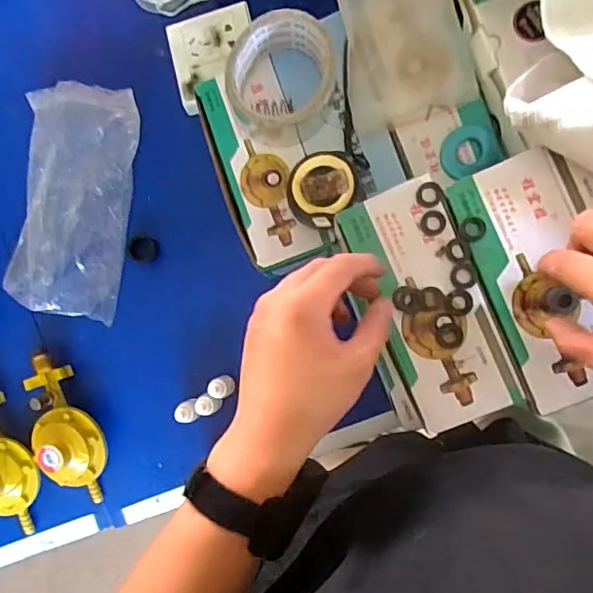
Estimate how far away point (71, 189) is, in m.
0.565
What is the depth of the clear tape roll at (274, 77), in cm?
47.0
